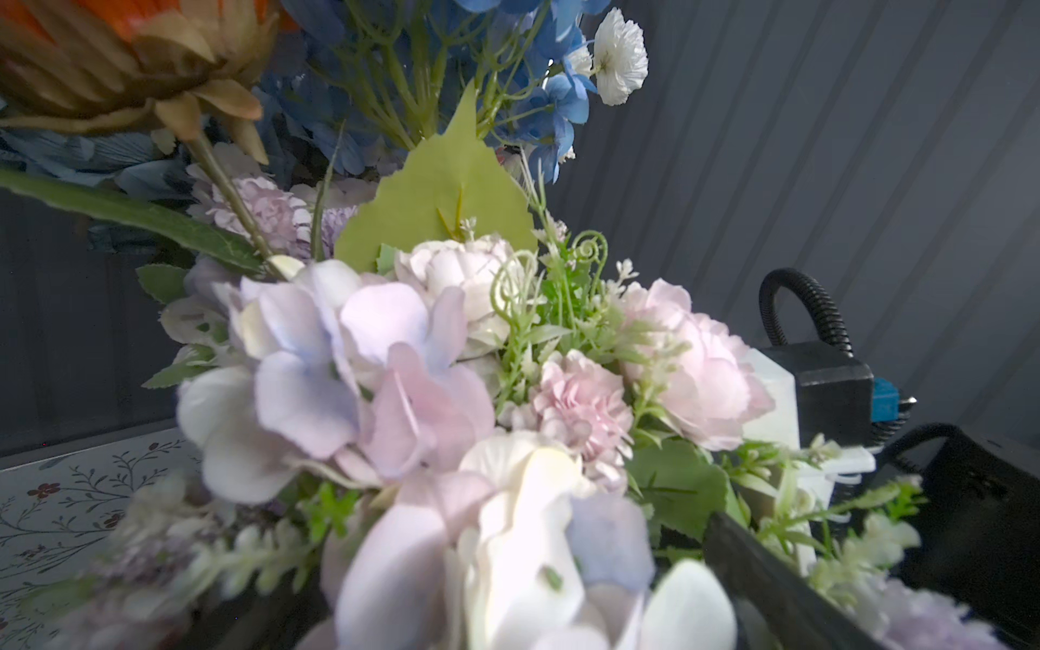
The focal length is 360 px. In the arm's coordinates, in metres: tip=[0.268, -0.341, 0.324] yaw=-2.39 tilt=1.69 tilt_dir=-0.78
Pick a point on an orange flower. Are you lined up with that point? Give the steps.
Orange flower: pixel (106, 66)
Spot straight below the gripper: (517, 535)
Offset right in the picture ≈ -0.121 m
Offset up in the picture ≈ 0.027 m
Picture right, in the arm's axes = (cos(yaw), sin(yaw)) = (cos(-2.39), sin(-2.39)) = (-0.731, -0.683)
Picture up, in the arm's axes = (-sin(yaw), cos(yaw)) = (0.683, -0.731)
Move = offset right · picture right + offset up · picture up = -0.121 · (-0.731, -0.683) + 0.027 · (0.683, -0.731) = (0.107, 0.063) m
Target = tip + move = (0.268, -0.341) + (0.107, 0.063) = (0.375, -0.278) m
Length of the move = √(0.107² + 0.063²) = 0.124 m
Lined up (within 0.02 m)? 0.124 ≥ 0.02, so no
